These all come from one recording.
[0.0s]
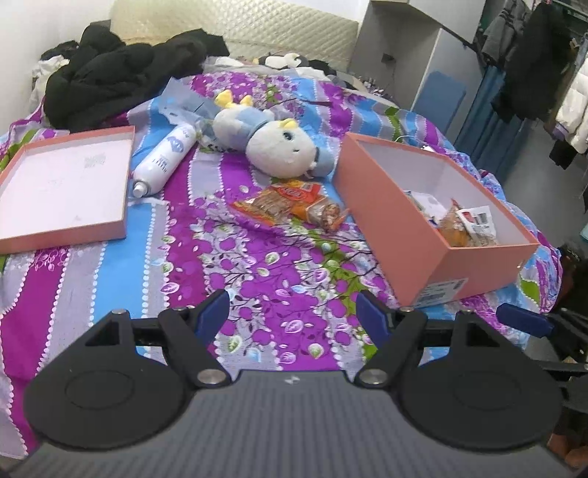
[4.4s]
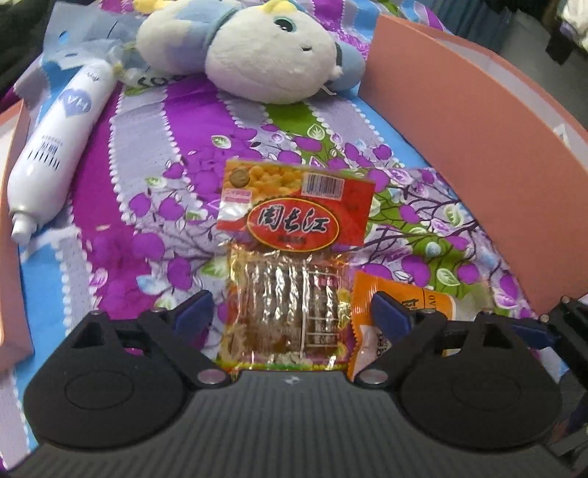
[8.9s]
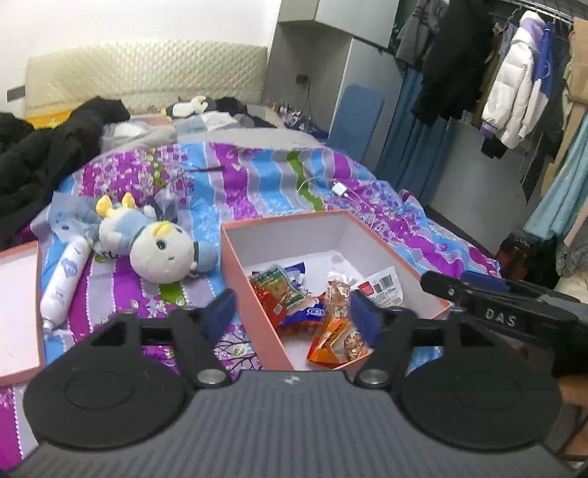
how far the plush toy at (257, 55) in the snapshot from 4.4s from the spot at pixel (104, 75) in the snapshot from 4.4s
0.189 m

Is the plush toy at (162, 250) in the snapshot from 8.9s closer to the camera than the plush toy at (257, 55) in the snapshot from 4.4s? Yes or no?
No

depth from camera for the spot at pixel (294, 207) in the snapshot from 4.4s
0.170 m

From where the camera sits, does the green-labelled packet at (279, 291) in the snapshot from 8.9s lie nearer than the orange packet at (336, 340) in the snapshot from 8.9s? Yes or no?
No

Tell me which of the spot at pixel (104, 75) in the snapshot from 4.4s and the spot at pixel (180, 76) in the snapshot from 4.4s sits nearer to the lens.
The spot at pixel (104, 75) in the snapshot from 4.4s

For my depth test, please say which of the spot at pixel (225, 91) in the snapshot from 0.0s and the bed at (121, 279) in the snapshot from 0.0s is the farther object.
The spot at pixel (225, 91) in the snapshot from 0.0s

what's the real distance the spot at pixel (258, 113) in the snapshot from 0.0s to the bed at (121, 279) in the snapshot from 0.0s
0.415 m

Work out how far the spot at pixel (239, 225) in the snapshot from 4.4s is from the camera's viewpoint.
0.167 m

